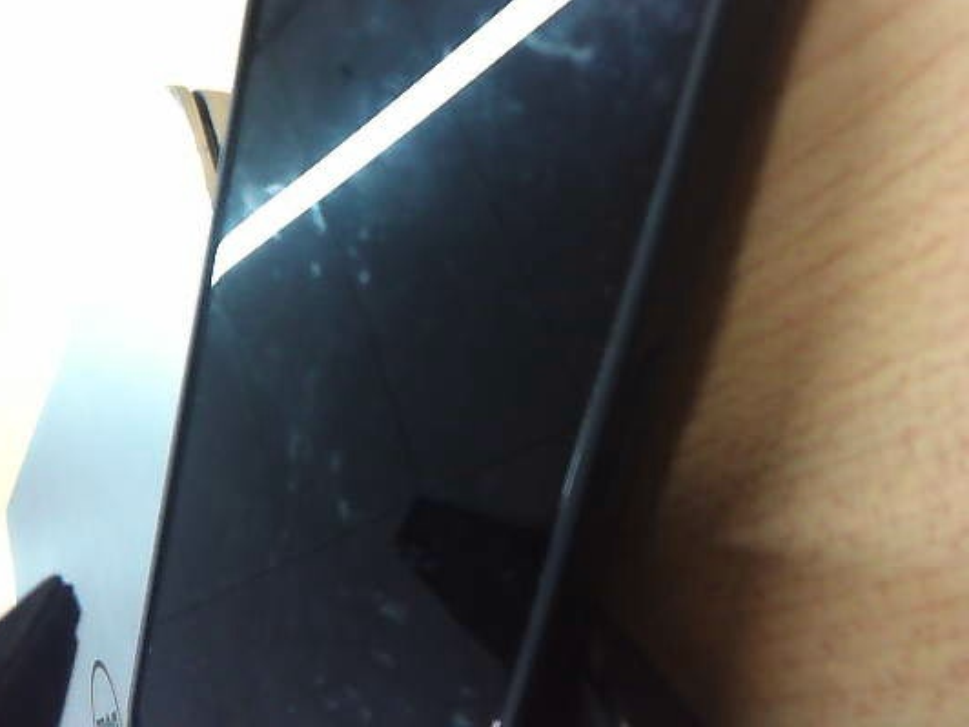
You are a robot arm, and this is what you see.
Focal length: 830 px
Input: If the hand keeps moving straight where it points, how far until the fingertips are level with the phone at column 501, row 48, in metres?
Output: approx. 0.029 metres
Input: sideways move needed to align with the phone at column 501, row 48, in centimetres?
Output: right by 2.0 centimetres
